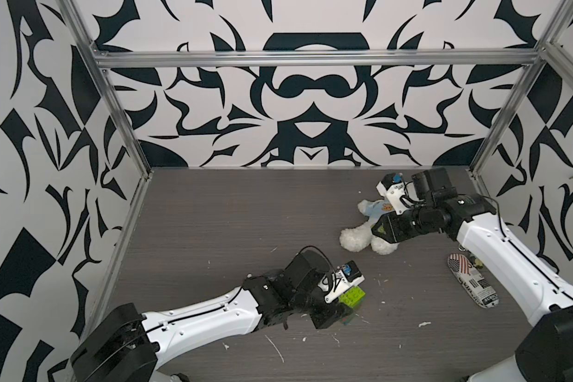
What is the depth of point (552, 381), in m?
0.44
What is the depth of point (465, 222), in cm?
56.7
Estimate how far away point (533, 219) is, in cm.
98.3
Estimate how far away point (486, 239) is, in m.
0.54
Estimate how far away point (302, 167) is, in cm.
127.7
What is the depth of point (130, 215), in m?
1.17
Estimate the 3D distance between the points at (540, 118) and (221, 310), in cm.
98.2
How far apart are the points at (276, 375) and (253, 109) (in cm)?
75.6
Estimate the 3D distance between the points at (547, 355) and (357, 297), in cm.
40.2
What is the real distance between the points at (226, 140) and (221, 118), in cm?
8.3
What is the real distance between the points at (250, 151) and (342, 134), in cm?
32.3
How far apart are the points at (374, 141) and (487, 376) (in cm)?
78.2
